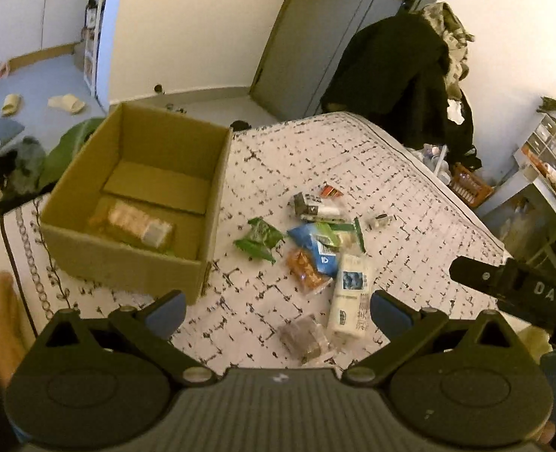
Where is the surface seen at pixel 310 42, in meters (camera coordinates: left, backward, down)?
(-0.166, -1.222, -0.951)

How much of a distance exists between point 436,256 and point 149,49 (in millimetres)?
1299

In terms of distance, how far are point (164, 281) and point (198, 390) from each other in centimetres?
18.5

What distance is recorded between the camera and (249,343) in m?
0.26

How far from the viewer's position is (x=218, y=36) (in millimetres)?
1148

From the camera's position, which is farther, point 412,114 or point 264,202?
point 412,114

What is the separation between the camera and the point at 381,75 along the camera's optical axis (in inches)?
24.78

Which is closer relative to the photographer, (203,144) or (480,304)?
(203,144)

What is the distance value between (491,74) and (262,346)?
1.19 meters

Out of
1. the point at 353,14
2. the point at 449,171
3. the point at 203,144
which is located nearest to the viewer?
the point at 203,144

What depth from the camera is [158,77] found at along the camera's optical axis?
1106 mm

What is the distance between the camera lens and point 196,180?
363mm

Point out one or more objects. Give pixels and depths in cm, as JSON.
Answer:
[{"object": "cracker pack", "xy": [139, 225], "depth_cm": 26.6}, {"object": "patterned bedspread", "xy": [395, 185], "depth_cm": 53.9}, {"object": "open cardboard box", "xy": [132, 253], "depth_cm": 18.6}]

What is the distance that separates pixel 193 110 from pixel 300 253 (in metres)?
1.24

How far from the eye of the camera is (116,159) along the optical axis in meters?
0.32

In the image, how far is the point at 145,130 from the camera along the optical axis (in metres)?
0.31

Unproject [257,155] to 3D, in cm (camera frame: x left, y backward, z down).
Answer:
(3.4, -45.1, -11.5)

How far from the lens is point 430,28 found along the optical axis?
1.741 feet
